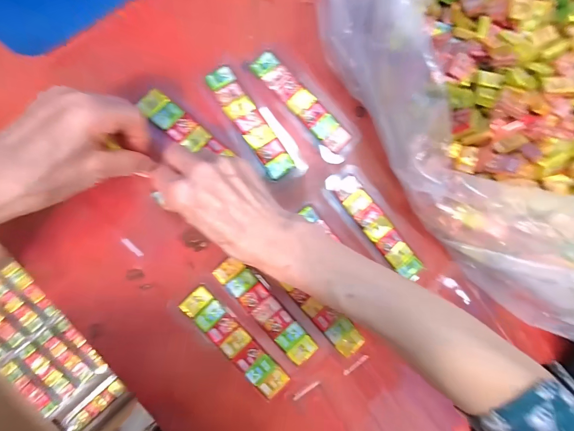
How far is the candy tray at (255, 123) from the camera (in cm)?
28.9
